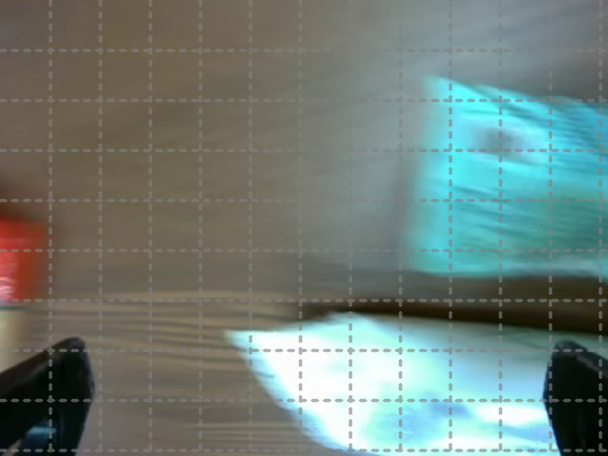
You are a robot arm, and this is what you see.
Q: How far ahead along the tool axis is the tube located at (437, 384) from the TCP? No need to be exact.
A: 9 cm
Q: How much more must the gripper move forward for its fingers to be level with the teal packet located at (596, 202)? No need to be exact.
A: 12 cm
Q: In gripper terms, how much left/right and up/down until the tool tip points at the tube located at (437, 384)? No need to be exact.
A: Right 6 cm; down 10 cm
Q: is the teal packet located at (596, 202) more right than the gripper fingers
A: Yes
